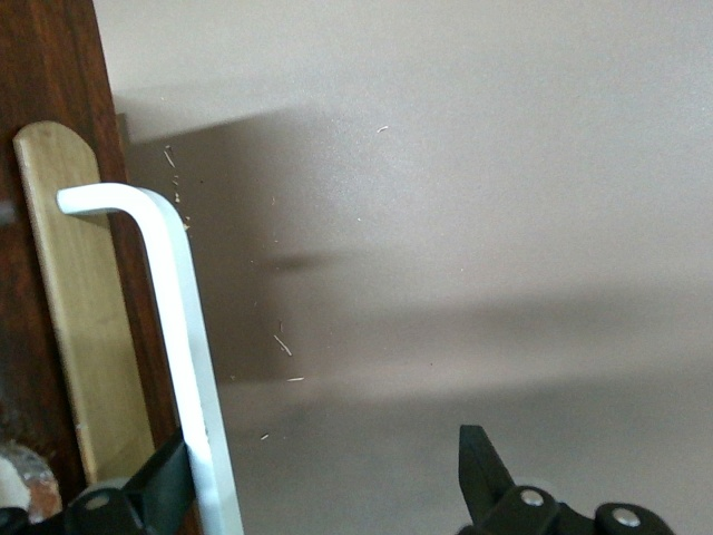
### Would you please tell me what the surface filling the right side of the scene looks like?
It is a plain, smooth, light greyish surface with some shadows and scattered debris.

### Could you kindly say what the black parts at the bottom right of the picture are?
Part of the gripper

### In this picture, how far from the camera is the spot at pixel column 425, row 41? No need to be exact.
Roughly 246 millimeters from the viewpoint.

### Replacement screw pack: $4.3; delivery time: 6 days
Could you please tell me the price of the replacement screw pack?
$4.3

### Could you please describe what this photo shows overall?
A dark brown wooden piece stands on the left, with a tan, round-ended plate and a pale, bent bar attached to it. Beside it is a plain greyish surface with soft shadows and a few small shavings or bits of debris. Black gripper parts show along the bottom edge.

